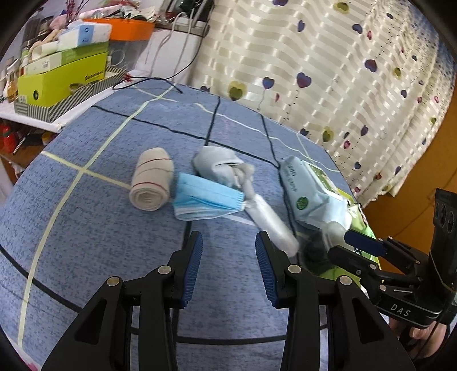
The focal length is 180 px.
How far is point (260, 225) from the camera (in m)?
0.24
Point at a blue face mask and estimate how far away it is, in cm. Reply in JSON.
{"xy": [200, 199], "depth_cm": 20.2}
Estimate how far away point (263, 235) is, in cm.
11.1
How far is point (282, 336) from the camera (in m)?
0.15
